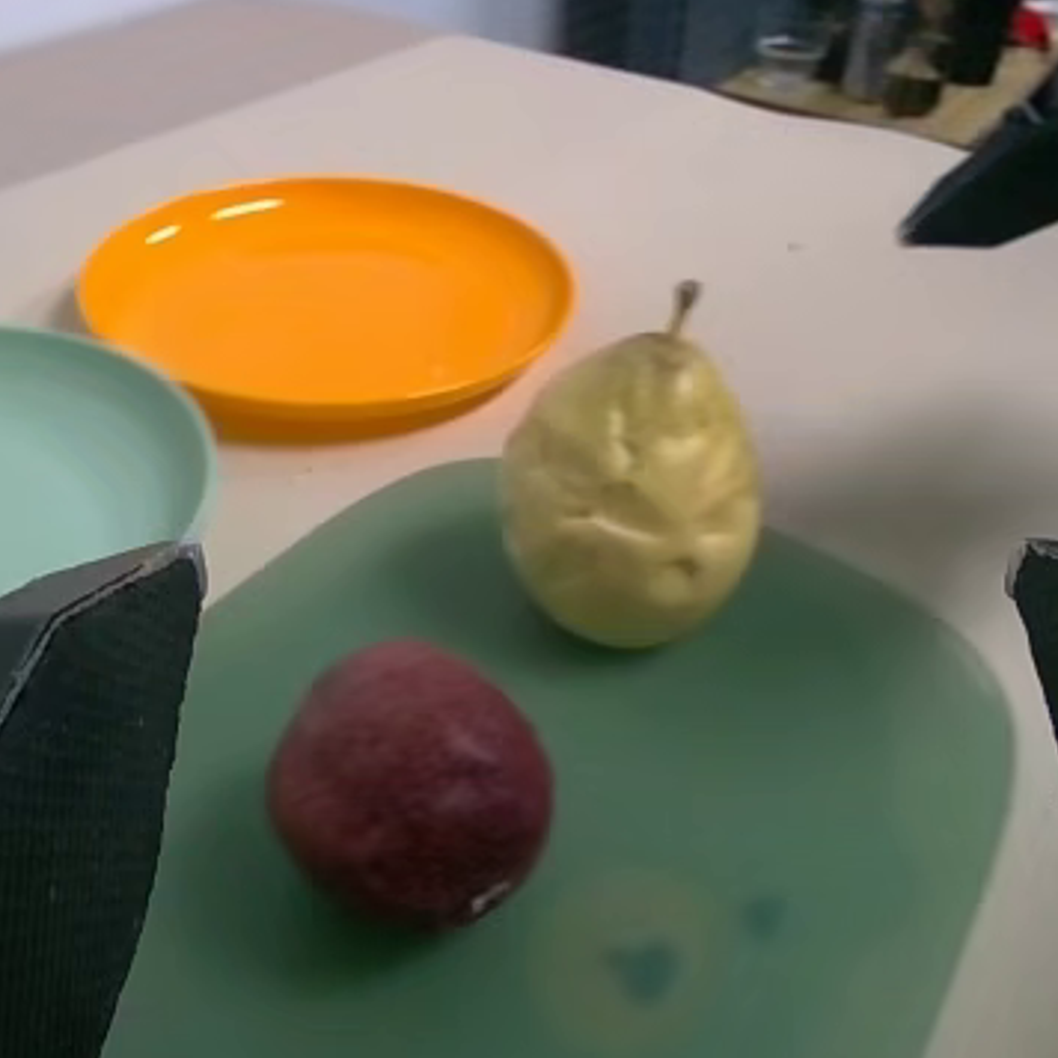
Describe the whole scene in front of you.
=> A wrinkled yellow-green pear with a stem and a dark red round fruit rest on a green surface with rounded corners, on a pale table. Behind them are an empty orange plate and part of a light green plate. Dark gripper fingers show at the edges, and some blurry containers are in the background.
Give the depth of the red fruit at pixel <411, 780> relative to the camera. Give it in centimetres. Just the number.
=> 22.1
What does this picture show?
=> It shows a pear and a dark red fruit on a green surface, with an orange plate and a light green plate nearby on a pale table.
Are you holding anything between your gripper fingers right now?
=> No, nothing is gripped.
